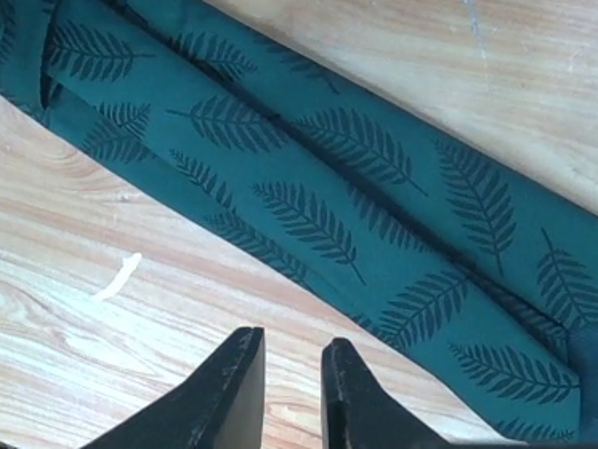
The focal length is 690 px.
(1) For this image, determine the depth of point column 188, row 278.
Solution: 252 millimeters
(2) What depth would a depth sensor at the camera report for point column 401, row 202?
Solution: 210 millimeters
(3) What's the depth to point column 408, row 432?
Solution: 86 millimeters
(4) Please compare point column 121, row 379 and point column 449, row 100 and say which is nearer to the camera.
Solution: Point column 449, row 100
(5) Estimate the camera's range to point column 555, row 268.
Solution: 201 millimeters
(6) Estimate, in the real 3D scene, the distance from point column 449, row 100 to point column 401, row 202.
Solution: 34 millimeters
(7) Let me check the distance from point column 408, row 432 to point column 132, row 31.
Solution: 161 millimeters
